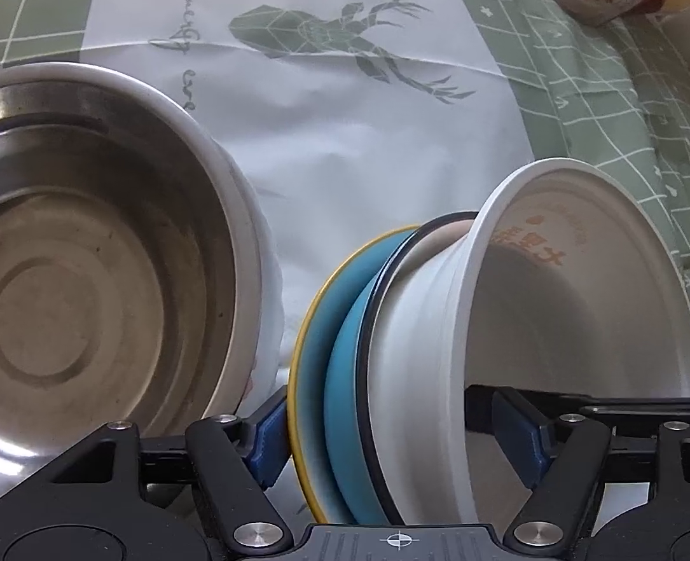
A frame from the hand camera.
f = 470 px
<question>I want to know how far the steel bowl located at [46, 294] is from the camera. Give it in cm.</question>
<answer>17.2 centimeters</answer>
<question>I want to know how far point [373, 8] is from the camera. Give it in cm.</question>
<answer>31.1 centimeters</answer>
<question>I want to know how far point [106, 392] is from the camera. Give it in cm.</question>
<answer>17.0 centimeters</answer>
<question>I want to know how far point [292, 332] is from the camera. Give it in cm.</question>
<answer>20.4 centimeters</answer>
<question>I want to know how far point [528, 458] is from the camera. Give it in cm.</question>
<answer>10.2 centimeters</answer>
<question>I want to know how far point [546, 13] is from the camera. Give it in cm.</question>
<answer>42.8 centimeters</answer>
